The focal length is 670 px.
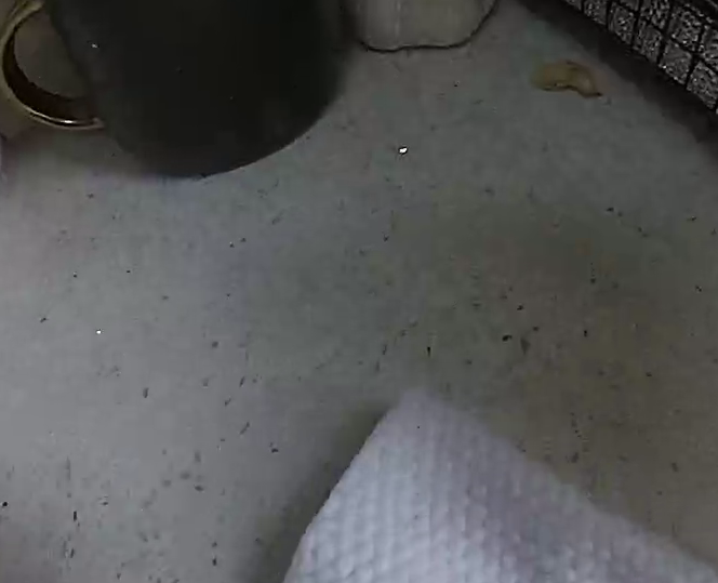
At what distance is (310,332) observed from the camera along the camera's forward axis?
0.177 metres

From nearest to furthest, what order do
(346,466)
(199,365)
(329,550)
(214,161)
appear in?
(329,550)
(346,466)
(199,365)
(214,161)

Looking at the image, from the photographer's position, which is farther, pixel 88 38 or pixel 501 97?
pixel 501 97

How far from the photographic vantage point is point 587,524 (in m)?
0.126

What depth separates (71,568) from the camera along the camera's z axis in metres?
0.150

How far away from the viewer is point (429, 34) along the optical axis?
22.8cm

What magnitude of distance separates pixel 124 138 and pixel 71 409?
0.297 feet

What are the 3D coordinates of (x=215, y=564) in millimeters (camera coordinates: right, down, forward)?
(-35, 62, 144)

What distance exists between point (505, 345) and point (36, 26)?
18.3 centimetres

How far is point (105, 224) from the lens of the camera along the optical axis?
0.222 m

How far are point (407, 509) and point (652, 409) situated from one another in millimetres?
65

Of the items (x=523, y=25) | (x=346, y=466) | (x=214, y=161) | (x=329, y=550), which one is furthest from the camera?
(x=523, y=25)

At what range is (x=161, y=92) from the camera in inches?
7.20

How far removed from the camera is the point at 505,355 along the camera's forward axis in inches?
6.41

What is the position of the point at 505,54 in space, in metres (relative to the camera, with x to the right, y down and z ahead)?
(0.052, -0.094, 0.241)

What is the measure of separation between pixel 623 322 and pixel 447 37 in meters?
0.126

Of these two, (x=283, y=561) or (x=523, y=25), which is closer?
(x=283, y=561)

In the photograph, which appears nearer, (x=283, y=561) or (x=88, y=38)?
(x=283, y=561)

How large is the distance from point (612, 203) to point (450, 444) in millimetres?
94

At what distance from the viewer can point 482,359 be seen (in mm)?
163

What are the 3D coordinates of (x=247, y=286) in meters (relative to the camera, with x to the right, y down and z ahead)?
(-0.032, -0.002, 0.191)

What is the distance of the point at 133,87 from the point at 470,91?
114 millimetres

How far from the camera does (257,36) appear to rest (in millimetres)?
171
